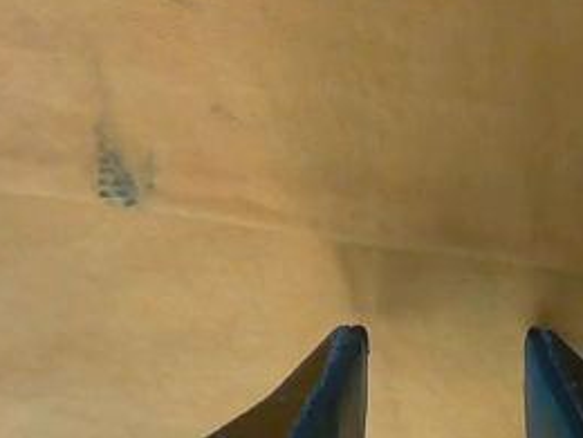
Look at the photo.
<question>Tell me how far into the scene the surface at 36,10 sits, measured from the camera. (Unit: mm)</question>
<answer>It's roughly 158 mm from the lens.</answer>
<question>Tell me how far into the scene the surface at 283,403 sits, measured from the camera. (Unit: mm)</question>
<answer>Close to 109 mm.</answer>
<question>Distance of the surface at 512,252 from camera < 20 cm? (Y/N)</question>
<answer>Y.</answer>
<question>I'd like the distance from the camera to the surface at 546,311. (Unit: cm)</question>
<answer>It's 14.2 cm away.</answer>
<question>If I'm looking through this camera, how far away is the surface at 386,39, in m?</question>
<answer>Somewhere near 0.129 m.</answer>
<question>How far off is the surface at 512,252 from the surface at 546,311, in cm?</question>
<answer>roughly 1.3 cm</answer>
